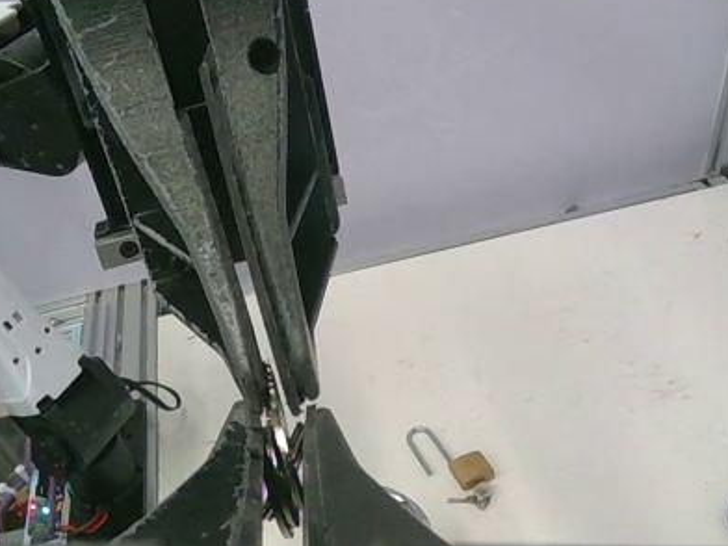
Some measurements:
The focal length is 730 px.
What's the depth to the surface at (656, 142) (cm)? Leave out the unit. Answer: 93.8
For this image, is the surface at (665, 12) less than 200 centimetres away from the camera? Answer yes or no. Answer: Yes
Does the gap between the lens and the surface at (623, 335) exceed 50 centimetres? Answer yes or no. Answer: Yes
